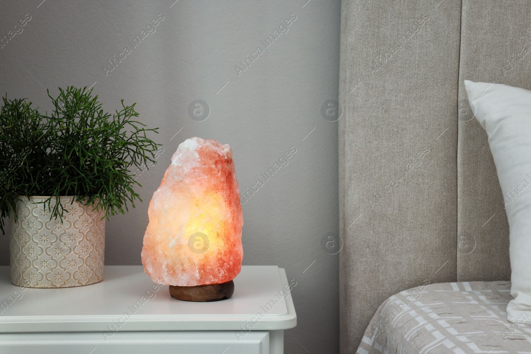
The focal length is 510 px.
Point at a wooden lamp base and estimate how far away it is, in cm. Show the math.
Location: (203, 292)
Edges: (169, 294), (233, 290)
Span in the image = √((233 - 169)² + (294 - 290)²) = 64 px
Actual span ≈ 8.2 cm
Distance from the camera = focal length × actual span / span in the image = 510 × 8.2 / 64 = 65.3 cm
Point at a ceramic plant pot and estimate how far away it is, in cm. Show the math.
Location: (56, 245)
Edges: (10, 242), (104, 247)
Span in the image = √((104 - 10)² + (247 - 242)²) = 94 px
Actual span ≈ 12.7 cm
Distance from the camera = focal length × actual span / span in the image = 510 × 12.7 / 94 = 68.9 cm
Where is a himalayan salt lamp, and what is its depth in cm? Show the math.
Location: (196, 223)
Edges: (189, 300), (202, 139)
Span in the image = √((202 - 189)² + (300 - 139)²) = 162 px
Actual span ≈ 20.6 cm
Distance from the camera = focal length × actual span / span in the image = 510 × 20.6 / 162 = 64.9 cm
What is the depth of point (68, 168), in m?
0.685
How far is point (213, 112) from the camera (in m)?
0.911
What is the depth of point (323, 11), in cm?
91.7
